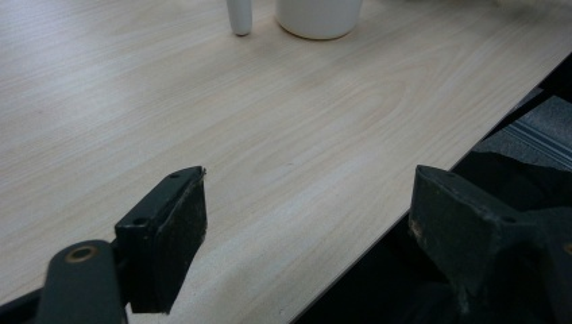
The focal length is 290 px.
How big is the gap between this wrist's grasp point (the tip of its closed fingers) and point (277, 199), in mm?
39

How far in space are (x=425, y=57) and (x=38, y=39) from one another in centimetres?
29.7

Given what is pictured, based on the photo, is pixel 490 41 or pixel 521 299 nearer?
pixel 521 299

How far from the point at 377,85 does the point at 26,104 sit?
0.742ft

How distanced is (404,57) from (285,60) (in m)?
0.092

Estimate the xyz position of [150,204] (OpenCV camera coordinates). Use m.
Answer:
(-0.033, 0.010, 0.072)

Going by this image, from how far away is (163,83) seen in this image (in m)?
0.197

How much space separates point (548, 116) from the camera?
1075mm

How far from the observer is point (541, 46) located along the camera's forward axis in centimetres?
24.2

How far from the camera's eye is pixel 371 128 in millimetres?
179

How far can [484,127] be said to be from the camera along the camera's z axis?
0.184 metres

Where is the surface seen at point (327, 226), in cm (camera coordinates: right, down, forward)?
(2.0, 3.0, 14.0)

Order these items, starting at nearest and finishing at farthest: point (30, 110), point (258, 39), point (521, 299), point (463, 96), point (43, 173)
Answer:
point (521, 299) → point (43, 173) → point (30, 110) → point (463, 96) → point (258, 39)

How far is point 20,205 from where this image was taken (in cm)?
14.0

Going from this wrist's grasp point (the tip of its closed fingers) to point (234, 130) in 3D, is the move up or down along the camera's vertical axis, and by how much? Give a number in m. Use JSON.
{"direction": "up", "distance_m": 0.026}

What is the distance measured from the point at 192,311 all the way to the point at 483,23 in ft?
1.045

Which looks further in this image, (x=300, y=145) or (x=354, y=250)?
(x=300, y=145)

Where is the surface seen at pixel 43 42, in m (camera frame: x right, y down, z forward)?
(-0.183, -0.090, 0.219)

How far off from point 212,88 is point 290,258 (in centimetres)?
12.4

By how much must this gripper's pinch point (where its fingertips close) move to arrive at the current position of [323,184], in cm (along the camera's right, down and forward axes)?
(1.0, 0.4, 4.0)

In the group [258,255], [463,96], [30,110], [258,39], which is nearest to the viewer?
[258,255]

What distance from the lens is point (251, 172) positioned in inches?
6.18

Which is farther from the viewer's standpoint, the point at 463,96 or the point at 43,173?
the point at 463,96

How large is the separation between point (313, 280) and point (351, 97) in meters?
0.121

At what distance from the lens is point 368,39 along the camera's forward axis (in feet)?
0.779

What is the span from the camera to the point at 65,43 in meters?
0.220

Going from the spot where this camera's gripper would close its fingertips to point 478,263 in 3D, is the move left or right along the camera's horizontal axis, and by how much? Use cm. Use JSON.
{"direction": "right", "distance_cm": 3.6}
